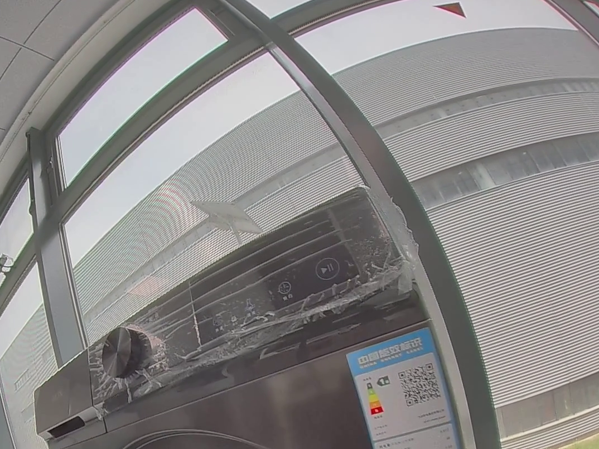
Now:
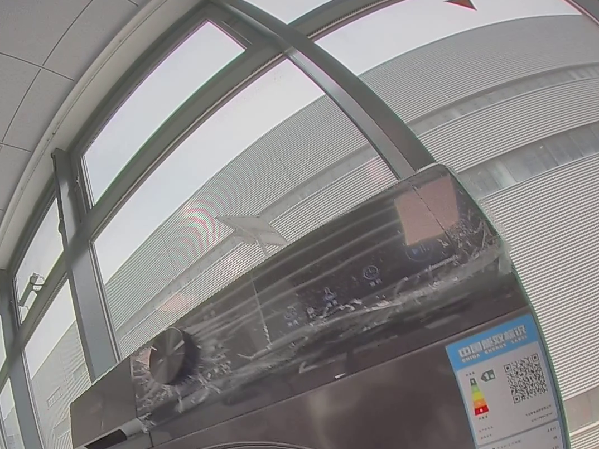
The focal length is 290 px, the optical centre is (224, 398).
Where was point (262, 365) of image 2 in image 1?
[194, 364]
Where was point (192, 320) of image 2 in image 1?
[140, 321]
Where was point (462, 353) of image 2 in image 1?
[361, 361]
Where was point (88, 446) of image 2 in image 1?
[51, 431]
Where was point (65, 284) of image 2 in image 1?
[34, 266]
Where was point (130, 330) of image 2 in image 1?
[99, 314]
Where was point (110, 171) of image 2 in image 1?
[85, 154]
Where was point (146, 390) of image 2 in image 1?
[100, 382]
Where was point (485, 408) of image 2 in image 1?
[380, 408]
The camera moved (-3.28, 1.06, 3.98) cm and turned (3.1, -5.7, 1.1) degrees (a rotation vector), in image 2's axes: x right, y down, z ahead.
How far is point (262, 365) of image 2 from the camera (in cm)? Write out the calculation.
In image 1: (194, 364)
Lens distortion: small
Corrected for the turn = (194, 364) rotated by (-3.1, 5.7, -1.1) degrees = (223, 380)
Disparity in x = 223 − 262 = -39 px
Pixels from centre = 223 − 224 = -1 px
Depth = (focal length × move right − pixels from centre × move ahead) ÷ disparity = (290 × (-3.28) − (-1) × 3.98) ÷ (-39) = (-951.2 − (-3.98)) ÷ (-39) = -947.22 ÷ (-39) = 24.3 cm
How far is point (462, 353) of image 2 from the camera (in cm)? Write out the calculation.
In image 1: (361, 361)
Lens distortion: too large to triangulate
Estimated depth ≈ 15.9 cm
